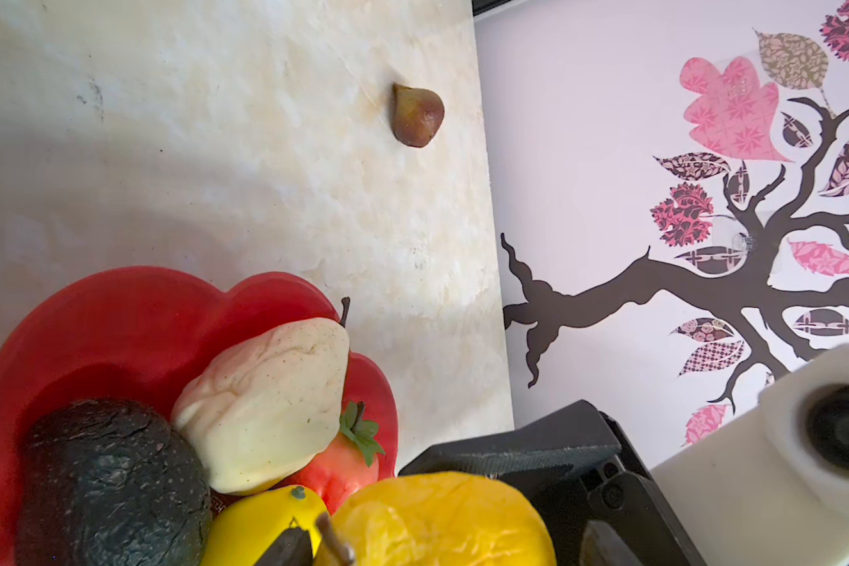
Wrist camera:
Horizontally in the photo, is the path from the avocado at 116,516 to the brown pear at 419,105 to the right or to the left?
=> right
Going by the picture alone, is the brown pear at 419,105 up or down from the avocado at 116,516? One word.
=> up
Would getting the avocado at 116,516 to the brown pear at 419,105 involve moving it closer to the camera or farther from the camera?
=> farther
